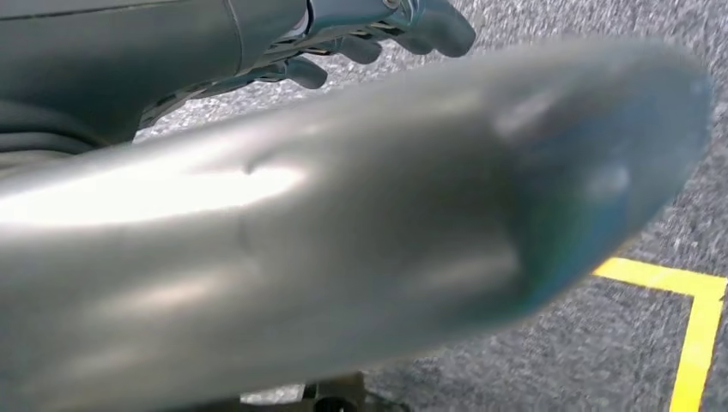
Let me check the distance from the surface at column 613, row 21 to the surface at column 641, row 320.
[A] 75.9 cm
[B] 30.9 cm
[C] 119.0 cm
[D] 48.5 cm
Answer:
[B]
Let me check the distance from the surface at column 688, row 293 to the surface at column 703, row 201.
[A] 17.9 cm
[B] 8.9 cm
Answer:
[B]
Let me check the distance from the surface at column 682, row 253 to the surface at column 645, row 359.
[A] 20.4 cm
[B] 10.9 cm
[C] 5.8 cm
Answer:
[B]
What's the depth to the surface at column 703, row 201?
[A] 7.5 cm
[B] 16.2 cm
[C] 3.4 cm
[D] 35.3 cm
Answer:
[D]
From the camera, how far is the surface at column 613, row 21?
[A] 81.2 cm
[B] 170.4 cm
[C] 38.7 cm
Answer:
[C]
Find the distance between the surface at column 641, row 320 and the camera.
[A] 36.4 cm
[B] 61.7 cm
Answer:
[A]
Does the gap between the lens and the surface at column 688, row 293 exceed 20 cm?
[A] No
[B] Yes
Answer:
[B]
